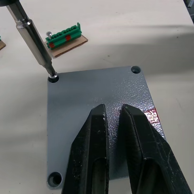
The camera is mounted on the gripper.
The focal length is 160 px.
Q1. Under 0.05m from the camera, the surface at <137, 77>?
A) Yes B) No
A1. B

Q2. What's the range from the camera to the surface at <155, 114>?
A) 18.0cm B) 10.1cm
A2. B

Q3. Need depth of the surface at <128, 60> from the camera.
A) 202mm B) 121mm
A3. A

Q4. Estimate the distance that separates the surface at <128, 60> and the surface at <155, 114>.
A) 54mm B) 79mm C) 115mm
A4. C

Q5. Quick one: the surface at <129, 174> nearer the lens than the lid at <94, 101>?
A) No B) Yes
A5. B

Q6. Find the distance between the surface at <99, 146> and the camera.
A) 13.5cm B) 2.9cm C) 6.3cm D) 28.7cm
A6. C

